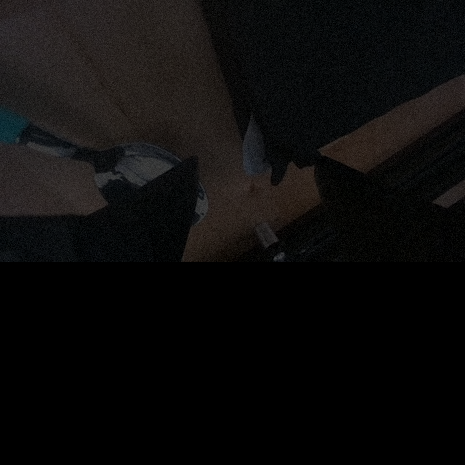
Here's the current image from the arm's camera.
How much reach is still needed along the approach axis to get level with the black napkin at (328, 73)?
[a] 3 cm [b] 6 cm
a
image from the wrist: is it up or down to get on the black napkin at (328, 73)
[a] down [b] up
b
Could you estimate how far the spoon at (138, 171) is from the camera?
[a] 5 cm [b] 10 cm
b
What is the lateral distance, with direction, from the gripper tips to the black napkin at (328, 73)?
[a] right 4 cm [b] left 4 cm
a
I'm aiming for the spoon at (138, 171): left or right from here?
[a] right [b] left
b
